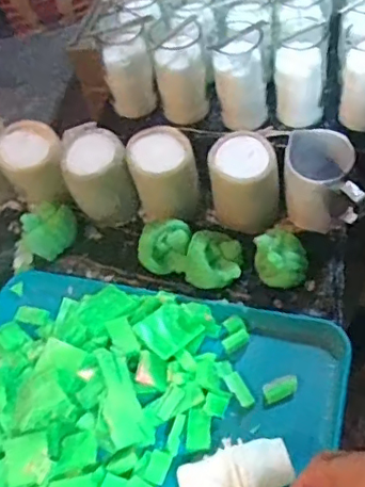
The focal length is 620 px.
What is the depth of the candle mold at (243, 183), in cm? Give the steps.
Edge pixels: (237, 131), (252, 234)
Real span ≈ 13.4 cm
Span in the image = sqrt((252 - 237)^2 + (234 - 131)^2) = 104 px
Distance = focal length * real span / span in the image = 620 * 13.4 / 104 = 79.9 cm
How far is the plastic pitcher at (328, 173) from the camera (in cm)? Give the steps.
Edge pixels: (324, 129), (324, 233)
Real span ≈ 13.3 cm
Span in the image = 233 - 129 = 104 px
Distance = focal length * real span / span in the image = 620 * 13.3 / 104 = 79.3 cm
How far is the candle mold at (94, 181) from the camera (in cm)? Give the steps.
Edge pixels: (88, 123), (115, 226)
Real span ≈ 13.8 cm
Span in the image = sqrt((115 - 88)^2 + (226 - 123)^2) = 106 px
Distance = focal length * real span / span in the image = 620 * 13.8 / 106 = 80.7 cm
